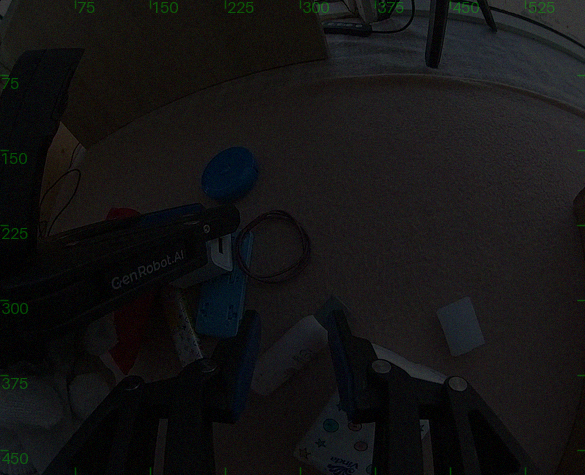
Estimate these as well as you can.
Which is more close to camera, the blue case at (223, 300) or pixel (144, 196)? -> blue case at (223, 300)
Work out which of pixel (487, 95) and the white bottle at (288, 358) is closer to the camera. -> white bottle at (288, 358)
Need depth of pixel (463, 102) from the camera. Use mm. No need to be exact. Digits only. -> 162
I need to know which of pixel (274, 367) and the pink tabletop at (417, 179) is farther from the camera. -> pink tabletop at (417, 179)
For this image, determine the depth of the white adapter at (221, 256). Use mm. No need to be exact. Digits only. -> 161
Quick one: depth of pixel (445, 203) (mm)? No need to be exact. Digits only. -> 143
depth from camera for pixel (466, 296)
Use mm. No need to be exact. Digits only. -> 121
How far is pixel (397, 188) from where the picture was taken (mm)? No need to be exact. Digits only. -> 158
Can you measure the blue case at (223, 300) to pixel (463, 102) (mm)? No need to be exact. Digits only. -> 248
